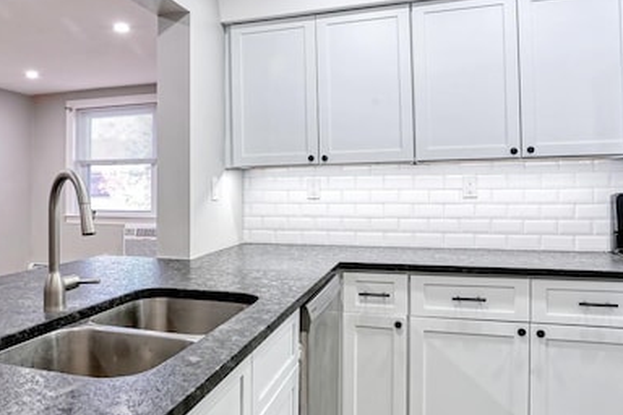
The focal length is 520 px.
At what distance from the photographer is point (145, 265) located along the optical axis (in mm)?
2287

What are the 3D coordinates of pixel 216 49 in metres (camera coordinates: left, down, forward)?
(0.53, -0.87, 2.81)

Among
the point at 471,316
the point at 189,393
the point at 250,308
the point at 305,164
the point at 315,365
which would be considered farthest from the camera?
the point at 305,164

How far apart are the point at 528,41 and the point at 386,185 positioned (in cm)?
98

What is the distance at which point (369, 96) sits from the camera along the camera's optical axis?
276 centimetres

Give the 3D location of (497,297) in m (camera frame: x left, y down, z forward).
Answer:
(-0.77, 0.38, 2.34)

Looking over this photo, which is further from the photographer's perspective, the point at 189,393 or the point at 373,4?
the point at 373,4

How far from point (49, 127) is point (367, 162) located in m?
5.09

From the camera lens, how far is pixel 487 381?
2359 millimetres

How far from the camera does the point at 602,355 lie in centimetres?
227

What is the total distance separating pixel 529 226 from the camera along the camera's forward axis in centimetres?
287

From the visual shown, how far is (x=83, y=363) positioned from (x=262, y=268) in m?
0.94

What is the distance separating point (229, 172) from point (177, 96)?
0.63 meters

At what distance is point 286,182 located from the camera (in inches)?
123

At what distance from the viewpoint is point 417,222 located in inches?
117

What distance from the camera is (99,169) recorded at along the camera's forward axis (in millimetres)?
6233

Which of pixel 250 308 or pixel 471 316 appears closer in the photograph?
pixel 250 308

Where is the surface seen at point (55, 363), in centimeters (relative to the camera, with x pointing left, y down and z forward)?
(68, 41, 132)

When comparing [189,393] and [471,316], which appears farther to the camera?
[471,316]

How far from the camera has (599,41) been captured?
100 inches

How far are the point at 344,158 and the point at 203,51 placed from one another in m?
0.92

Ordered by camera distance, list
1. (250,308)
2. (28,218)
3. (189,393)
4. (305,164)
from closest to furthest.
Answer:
(189,393), (250,308), (305,164), (28,218)

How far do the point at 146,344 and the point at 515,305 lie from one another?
63.2 inches
